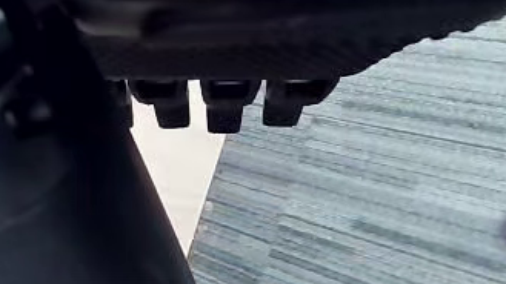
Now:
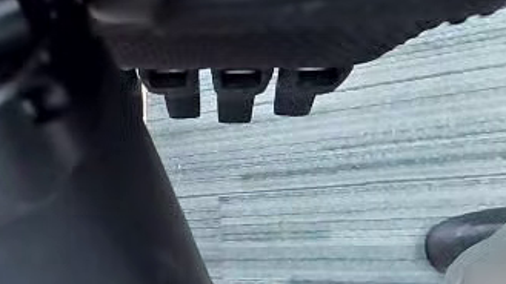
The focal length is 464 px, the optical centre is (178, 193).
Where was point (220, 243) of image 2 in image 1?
[296, 163]
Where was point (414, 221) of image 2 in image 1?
out of view
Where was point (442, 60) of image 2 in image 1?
out of view
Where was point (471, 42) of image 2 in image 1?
out of view
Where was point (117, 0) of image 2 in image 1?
on the gripper
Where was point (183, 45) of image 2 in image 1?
on the gripper
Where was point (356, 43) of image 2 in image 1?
on the gripper
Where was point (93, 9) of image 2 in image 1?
on the gripper
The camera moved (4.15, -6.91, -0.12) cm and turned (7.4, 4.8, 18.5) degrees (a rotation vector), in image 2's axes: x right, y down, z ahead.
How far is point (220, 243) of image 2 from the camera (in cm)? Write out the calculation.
In image 1: (296, 163)
Lens distortion: small
With the camera's turn undone = (296, 163) rotated by (-7.4, -4.8, -18.5) degrees = (250, 193)
Shift in y = 193 − 243 = -50 px
Pixels from centre = 193 − 193 = 0 px
Depth = (focal length × move down − pixels from centre × move ahead) ÷ shift = (464 × (-6.91) − 0 × (-0.12)) ÷ (-50) = (-3206.24 − 0) ÷ (-50) = -3206.24 ÷ (-50) = 64.1 cm
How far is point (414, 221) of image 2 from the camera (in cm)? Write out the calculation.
In image 1: out of view, so can't triangulate
Estimated depth ≈ 54.2 cm
